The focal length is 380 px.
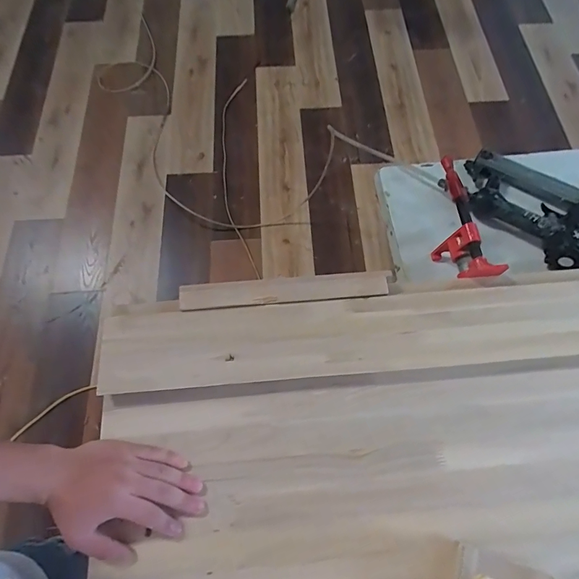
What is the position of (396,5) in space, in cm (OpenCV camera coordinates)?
(61.7, -162.9, 217.8)

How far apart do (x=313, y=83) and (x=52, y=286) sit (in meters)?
1.543

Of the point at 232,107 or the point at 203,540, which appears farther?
the point at 232,107

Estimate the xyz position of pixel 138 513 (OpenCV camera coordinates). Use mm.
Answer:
(-157, 234, 395)

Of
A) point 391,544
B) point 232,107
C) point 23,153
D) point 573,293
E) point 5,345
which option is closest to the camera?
point 391,544

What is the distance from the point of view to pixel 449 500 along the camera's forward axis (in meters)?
0.426

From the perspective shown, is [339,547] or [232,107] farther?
[232,107]

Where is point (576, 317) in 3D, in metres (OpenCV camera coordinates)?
(0.370, 0.036, 0.489)

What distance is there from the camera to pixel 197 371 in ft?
1.508

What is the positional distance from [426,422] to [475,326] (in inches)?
5.40

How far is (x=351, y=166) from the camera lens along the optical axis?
1.666m

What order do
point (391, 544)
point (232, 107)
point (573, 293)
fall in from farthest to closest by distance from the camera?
point (232, 107) > point (573, 293) > point (391, 544)

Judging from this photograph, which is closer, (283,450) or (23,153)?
(283,450)

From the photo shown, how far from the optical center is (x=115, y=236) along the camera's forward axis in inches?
56.93

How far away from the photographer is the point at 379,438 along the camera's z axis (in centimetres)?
45.1

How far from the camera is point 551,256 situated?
1.982 feet

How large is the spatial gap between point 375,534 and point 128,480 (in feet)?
0.898

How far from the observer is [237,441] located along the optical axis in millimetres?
448

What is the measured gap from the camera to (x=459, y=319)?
0.488 meters

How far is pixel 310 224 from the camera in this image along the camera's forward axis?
5.009 feet

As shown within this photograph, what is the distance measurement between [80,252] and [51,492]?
1266 millimetres

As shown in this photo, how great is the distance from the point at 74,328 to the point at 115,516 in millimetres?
1151

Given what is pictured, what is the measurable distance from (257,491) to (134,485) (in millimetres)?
132
